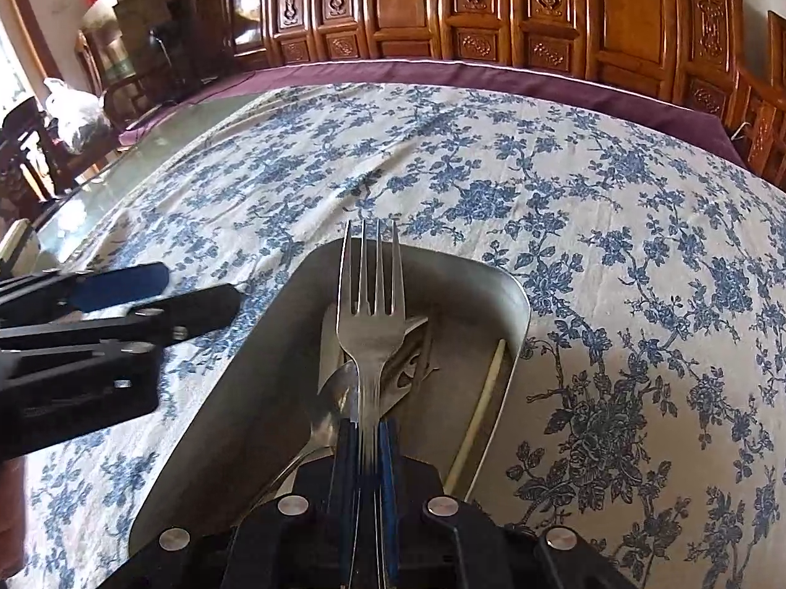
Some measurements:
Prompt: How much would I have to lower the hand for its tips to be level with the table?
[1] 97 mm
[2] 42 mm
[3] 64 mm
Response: 3

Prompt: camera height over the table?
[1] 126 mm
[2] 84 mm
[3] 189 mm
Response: 3

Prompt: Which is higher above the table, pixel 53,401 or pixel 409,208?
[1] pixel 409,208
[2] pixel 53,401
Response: 2

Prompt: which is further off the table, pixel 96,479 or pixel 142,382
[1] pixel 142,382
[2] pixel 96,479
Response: 1

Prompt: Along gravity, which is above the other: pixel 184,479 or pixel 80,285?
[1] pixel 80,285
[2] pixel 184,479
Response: 1

